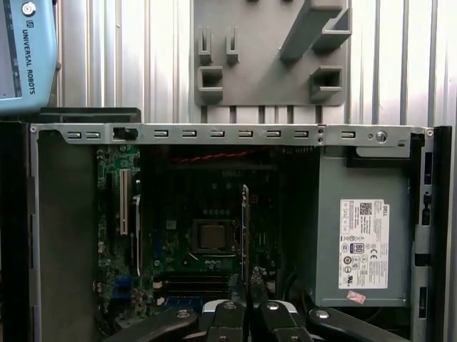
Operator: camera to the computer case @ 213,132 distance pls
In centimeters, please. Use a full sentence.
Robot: Looking through the camera, the computer case @ 213,132 is about 22.1 centimeters away.
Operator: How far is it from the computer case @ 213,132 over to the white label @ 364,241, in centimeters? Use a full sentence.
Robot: The straight-line distance between the computer case @ 213,132 and the white label @ 364,241 is 15.8 centimeters.
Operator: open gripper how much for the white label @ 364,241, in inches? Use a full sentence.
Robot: For the white label @ 364,241, the width is 1.7 inches.
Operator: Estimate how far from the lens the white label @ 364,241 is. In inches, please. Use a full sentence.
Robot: The depth of the white label @ 364,241 is 9.5 inches.
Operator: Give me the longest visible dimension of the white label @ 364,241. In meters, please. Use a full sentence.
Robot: The true length of the white label @ 364,241, not its pixel size, is 0.077 meters.
